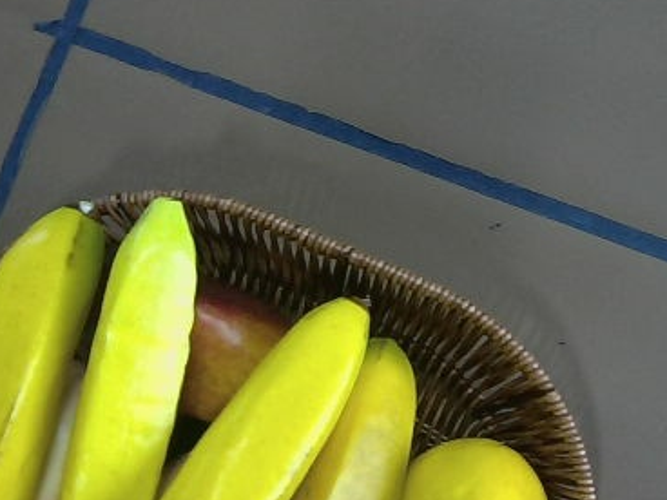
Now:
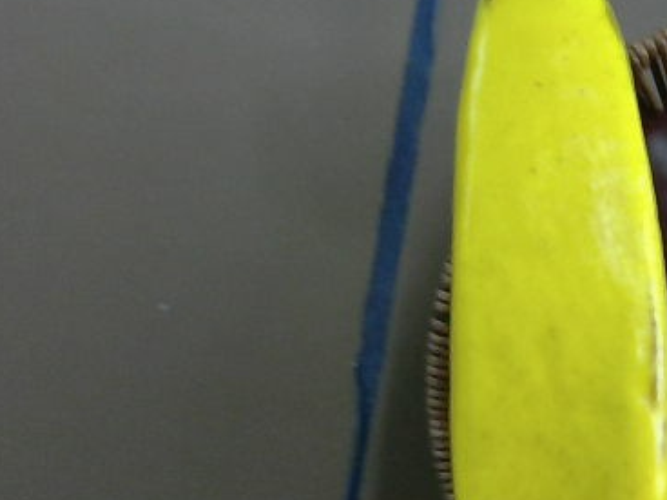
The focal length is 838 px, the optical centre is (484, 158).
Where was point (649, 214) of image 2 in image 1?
moved
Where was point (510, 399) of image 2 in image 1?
moved
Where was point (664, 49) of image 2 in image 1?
[110, 207]
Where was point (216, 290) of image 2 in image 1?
out of view
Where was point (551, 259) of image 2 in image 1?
moved
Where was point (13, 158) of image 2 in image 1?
out of view
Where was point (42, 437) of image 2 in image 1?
out of view
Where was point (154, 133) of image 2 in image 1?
out of view
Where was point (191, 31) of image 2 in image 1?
out of view
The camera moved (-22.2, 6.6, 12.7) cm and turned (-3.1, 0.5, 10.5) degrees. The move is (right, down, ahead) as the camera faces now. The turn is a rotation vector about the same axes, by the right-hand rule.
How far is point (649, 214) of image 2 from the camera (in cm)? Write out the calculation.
Same point in image 1: it moved, so can't triangulate
Depth by eye ~ 13.6 cm
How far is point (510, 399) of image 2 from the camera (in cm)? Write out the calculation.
Same point in image 1: it moved, so can't triangulate
Depth by eye ~ 13.0 cm
